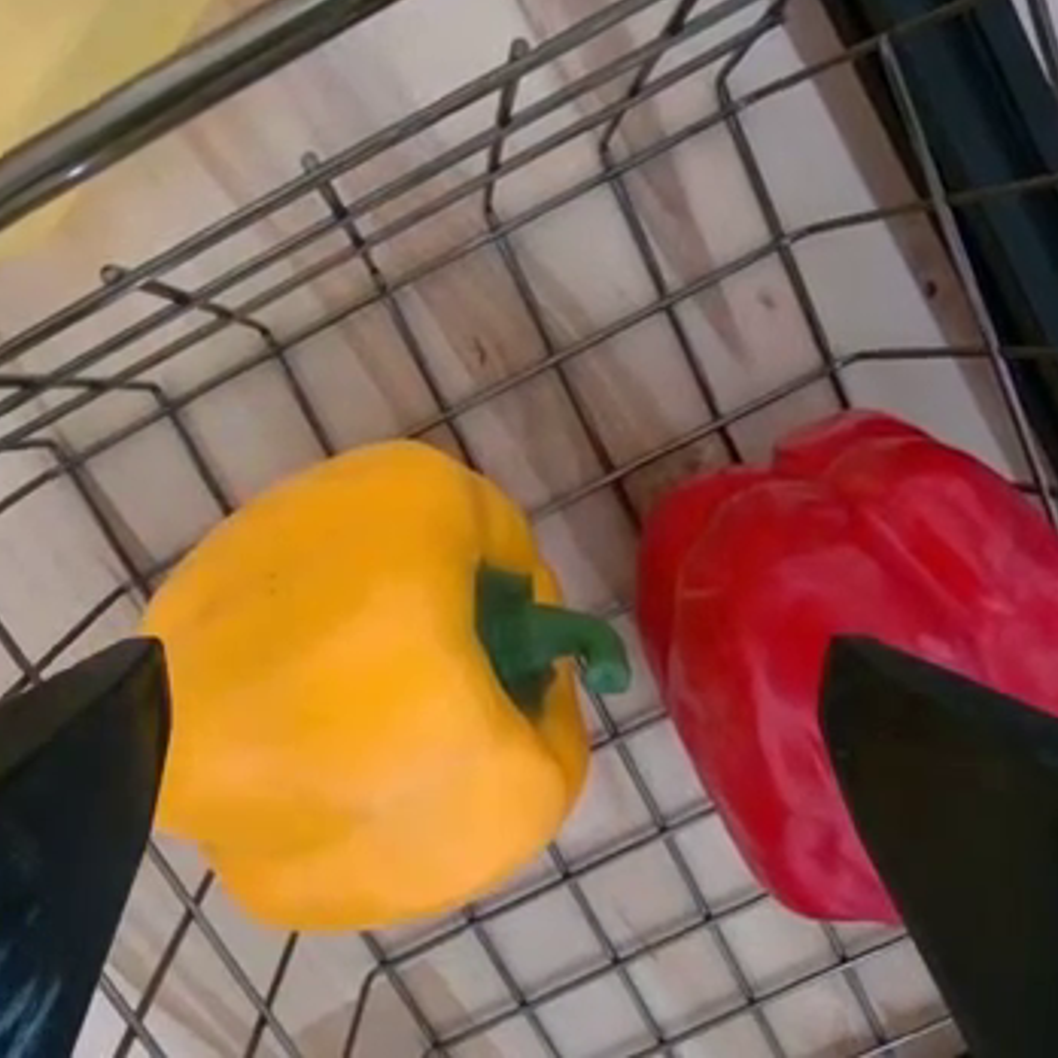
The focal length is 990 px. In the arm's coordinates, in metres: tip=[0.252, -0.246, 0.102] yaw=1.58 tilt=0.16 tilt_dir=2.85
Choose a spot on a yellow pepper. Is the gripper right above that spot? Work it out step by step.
Yellow pepper: pixel (369, 633)
Spot straight below the gripper: (471, 600)
Offset right in the image ≈ -0.014 m
Offset up in the image ≈ -0.003 m
Image right, in the arm's axes = (cos(yaw), sin(yaw)) = (cos(1.58), sin(1.58)) = (-0.009, 1.000)
Image up, in the arm's axes = (-sin(yaw), cos(yaw)) = (-1.000, -0.009)
Move = offset right · image right + offset up · image up = -0.014 · (-0.009, 1.000) + (-0.003) · (-1.000, -0.009) = (0.003, -0.014) m
Target = tip + move = (0.252, -0.246) + (0.003, -0.014) = (0.255, -0.260) m
Distance to move = √(0.003² + (-0.014)²) = 0.014 m
Lined up (within 0.02 m)? 0.014 < 0.02, so yes
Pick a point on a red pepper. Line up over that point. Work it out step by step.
Red pepper: pixel (874, 539)
Spot straight below the gripper: (471, 600)
Offset right in the image ≈ 0.064 m
Offset up in the image ≈ 0.006 m
Image right, in the arm's axes = (cos(yaw), sin(yaw)) = (cos(1.58), sin(1.58)) = (-0.009, 1.000)
Image up, in the arm's axes = (-sin(yaw), cos(yaw)) = (-1.000, -0.009)
Move = offset right · image right + offset up · image up = 0.064 · (-0.009, 1.000) + 0.006 · (-1.000, -0.009) = (-0.007, 0.064) m
Target = tip + move = (0.252, -0.246) + (-0.007, 0.064) = (0.245, -0.182) m
Distance to move = √((-0.007)² + 0.064²) = 0.064 m
Already lined up (within 0.02 m)? 0.064 ≥ 0.02, so no
